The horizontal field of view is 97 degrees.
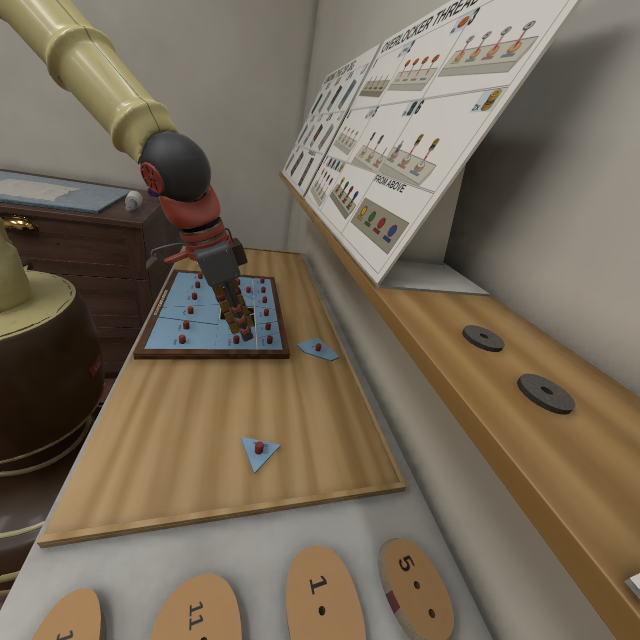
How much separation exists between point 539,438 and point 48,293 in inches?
36.11

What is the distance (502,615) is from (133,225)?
132.1cm

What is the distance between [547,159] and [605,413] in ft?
0.81

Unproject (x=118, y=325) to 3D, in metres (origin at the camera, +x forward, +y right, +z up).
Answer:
(1.244, -0.886, -0.024)

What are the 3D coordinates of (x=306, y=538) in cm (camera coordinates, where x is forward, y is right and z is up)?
(35.9, -1.7, -27.7)

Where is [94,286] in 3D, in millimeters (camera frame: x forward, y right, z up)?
(1132, -902, 134)

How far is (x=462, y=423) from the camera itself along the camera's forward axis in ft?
0.56

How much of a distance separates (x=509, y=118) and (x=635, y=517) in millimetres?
383

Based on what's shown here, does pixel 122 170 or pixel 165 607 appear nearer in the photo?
pixel 165 607

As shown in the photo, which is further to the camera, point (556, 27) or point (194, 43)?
point (194, 43)

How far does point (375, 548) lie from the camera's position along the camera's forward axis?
0.36m

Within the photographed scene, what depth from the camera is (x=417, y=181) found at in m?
0.28

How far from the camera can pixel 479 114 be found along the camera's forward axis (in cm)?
23.8

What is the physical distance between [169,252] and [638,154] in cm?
167.6

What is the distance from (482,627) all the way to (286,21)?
74.91 inches

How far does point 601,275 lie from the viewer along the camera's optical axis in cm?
23.7

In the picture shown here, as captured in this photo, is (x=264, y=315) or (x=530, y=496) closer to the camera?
(x=530, y=496)

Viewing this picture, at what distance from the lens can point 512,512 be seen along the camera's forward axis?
304mm

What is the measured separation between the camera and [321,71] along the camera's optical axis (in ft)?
3.70

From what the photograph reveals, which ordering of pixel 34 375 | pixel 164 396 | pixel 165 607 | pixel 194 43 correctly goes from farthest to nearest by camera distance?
pixel 194 43 → pixel 34 375 → pixel 164 396 → pixel 165 607

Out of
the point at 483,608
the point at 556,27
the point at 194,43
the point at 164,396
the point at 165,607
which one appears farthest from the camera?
the point at 194,43

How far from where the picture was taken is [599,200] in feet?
0.79

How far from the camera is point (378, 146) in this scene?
15.17 inches
